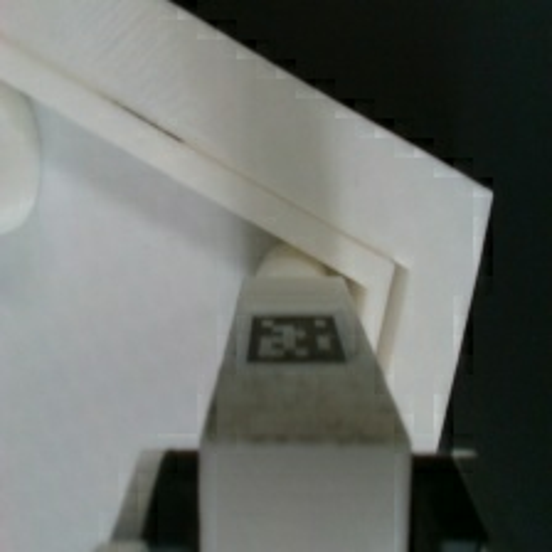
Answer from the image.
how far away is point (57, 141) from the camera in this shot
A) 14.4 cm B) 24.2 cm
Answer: A
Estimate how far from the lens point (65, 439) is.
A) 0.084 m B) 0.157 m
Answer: B
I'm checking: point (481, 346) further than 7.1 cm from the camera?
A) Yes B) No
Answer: A
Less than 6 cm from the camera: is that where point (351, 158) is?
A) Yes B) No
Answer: B
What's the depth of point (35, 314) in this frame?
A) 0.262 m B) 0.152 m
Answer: B
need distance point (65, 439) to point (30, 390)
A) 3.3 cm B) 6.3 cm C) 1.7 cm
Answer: C
